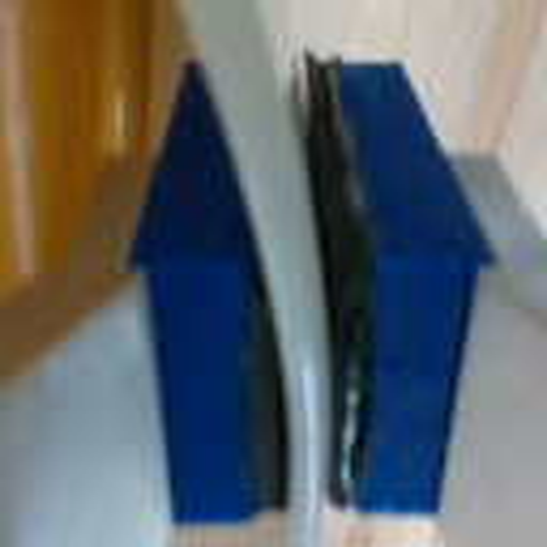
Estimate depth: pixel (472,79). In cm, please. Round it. ~38 centimeters
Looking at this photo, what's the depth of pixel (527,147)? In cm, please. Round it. ~41 centimeters
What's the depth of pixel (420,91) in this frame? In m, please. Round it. ~0.38 meters
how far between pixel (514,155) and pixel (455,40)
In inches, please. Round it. ~4 inches
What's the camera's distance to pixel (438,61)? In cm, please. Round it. ~37 centimeters
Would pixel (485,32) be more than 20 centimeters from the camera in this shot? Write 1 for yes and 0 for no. 1
